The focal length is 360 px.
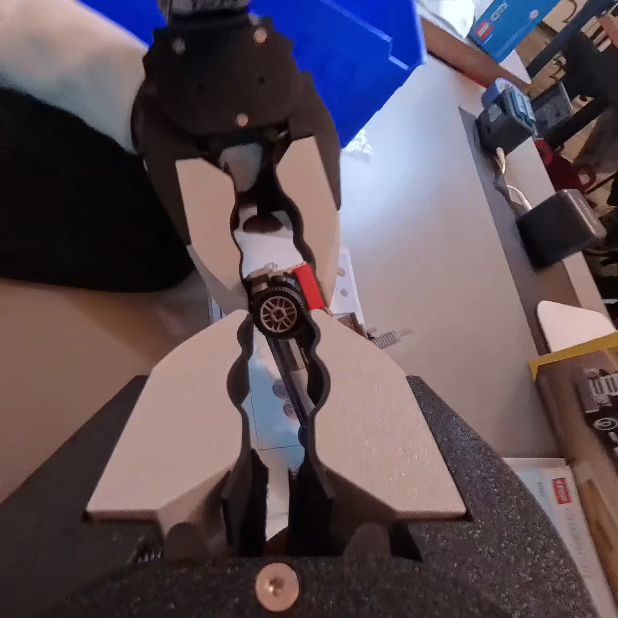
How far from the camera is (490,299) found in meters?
0.404

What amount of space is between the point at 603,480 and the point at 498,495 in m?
0.345

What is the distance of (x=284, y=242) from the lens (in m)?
0.303

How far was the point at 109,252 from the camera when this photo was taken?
20.4 cm

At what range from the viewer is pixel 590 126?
8.909 feet

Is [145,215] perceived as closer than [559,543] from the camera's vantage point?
No

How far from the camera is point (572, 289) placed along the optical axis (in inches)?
20.12

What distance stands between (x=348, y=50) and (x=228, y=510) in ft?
1.101

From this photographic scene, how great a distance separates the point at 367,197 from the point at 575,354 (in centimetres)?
24.3

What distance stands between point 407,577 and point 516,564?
0.020 m

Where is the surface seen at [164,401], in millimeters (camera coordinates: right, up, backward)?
(-35, -22, -82)

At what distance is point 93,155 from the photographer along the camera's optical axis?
0.731 ft

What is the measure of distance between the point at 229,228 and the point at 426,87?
1.671 ft

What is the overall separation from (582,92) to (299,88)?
2632mm

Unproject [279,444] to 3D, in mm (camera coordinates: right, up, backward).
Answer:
(-20, -84, -215)

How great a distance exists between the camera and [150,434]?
0.073 meters

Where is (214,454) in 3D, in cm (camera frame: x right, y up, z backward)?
(-2.0, -3.0, -7.0)

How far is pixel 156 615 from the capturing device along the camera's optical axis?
0.042 metres

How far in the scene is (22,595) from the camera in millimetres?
46
